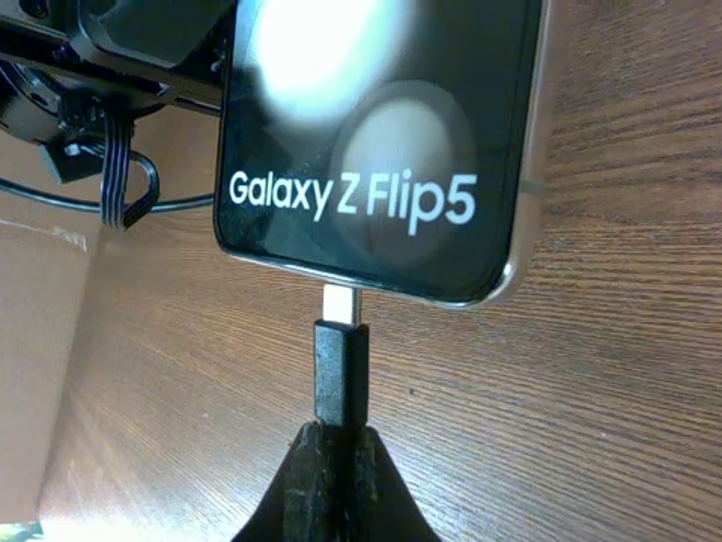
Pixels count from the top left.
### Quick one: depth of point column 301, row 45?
Close to 3.5 inches.

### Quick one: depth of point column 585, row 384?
Close to 6.0 inches.

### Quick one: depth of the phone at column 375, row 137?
Close to 3.1 inches.

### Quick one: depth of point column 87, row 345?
Close to 24.7 inches.

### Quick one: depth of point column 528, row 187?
Close to 2.6 inches.

